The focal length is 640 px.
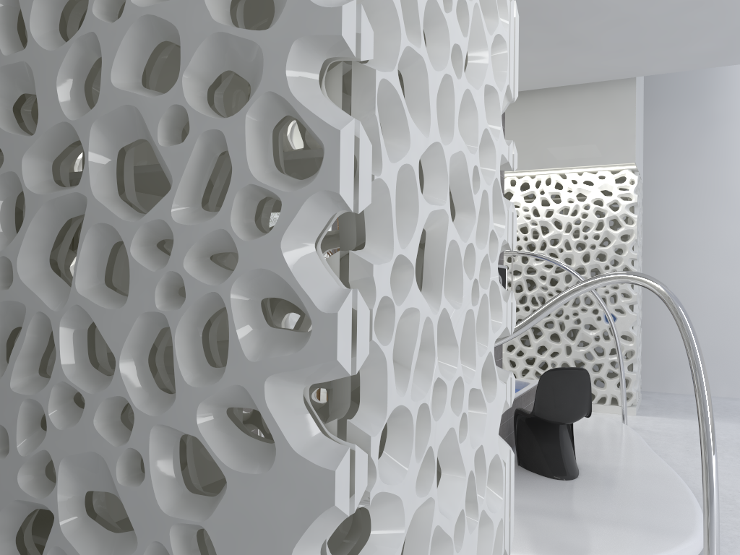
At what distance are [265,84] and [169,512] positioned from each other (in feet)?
2.64

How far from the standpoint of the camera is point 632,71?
281 inches

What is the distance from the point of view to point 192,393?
46.4 inches

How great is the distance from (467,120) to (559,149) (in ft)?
22.3

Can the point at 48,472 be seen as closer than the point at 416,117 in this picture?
No

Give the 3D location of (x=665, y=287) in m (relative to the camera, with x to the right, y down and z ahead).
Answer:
(1.31, 0.04, 2.85)

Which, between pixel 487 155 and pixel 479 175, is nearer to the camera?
pixel 479 175

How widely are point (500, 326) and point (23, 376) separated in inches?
51.6

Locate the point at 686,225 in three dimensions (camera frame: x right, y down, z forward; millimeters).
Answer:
(4854, -793, 9839)

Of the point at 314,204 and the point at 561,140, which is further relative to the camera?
the point at 561,140

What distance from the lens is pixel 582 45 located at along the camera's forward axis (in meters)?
6.39

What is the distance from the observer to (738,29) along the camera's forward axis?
5955mm

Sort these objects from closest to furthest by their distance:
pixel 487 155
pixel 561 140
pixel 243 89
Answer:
1. pixel 487 155
2. pixel 243 89
3. pixel 561 140

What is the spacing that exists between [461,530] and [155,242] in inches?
41.8

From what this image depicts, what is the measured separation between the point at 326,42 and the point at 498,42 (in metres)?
1.10

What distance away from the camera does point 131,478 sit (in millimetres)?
1272

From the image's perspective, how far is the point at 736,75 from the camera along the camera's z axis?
9.58 metres

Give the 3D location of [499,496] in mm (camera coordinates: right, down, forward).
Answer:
(410, 693, 2026)

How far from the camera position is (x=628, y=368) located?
8.34m

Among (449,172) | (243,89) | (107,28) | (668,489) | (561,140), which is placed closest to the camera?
(107,28)

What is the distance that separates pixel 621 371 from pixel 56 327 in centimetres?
697

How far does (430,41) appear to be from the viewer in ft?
5.05

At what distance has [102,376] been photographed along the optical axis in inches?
52.9
